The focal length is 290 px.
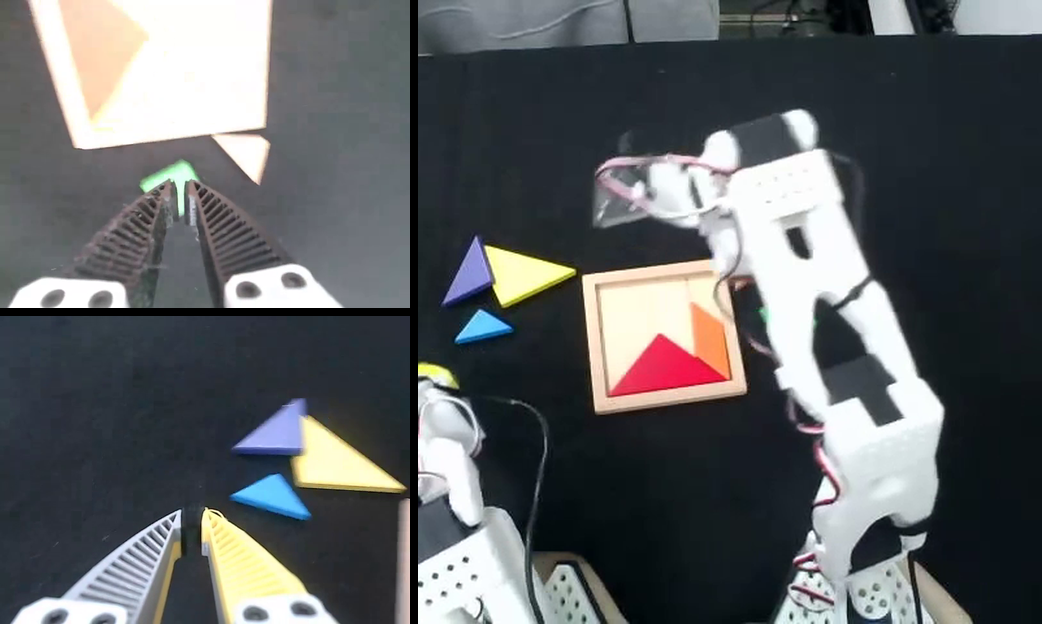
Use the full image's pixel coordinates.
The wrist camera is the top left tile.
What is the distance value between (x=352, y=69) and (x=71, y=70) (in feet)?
0.595

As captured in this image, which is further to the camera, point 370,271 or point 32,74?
point 370,271

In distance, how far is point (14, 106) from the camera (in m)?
0.182

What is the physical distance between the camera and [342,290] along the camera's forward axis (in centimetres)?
31.5

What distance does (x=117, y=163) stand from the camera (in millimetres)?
209

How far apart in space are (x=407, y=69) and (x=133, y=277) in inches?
8.83

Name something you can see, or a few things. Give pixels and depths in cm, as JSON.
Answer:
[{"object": "orange triangle", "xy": [96, 51], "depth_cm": 17.1}, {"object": "tray", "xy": [173, 133], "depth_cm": 20.2}]

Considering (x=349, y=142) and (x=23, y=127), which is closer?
(x=23, y=127)

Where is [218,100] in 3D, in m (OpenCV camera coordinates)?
(0.012, -0.033, 0.194)

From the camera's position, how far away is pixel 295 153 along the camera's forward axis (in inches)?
8.83

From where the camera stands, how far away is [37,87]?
0.178m

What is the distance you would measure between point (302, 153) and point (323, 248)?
0.113 m

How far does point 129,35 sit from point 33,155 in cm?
10.4

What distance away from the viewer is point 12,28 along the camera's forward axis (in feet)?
0.532

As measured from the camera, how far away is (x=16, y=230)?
0.735 feet

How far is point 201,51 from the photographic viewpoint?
0.589 feet

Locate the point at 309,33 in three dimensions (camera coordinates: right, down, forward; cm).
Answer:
(6.8, -7.3, 18.4)
